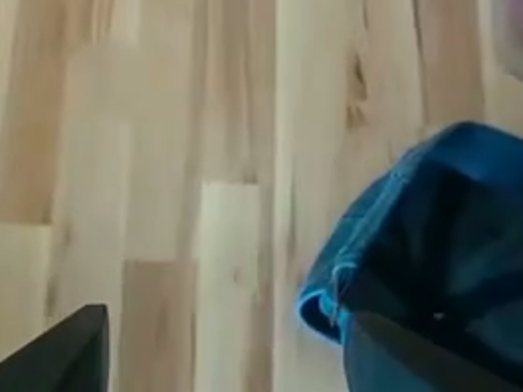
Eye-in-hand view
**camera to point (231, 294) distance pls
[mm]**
371 millimeters

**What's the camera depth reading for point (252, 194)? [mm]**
388 millimeters

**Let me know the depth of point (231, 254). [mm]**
377 millimeters

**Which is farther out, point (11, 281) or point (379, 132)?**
point (379, 132)

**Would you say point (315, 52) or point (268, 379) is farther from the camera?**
point (315, 52)

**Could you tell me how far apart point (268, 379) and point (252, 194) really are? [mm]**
108 millimeters

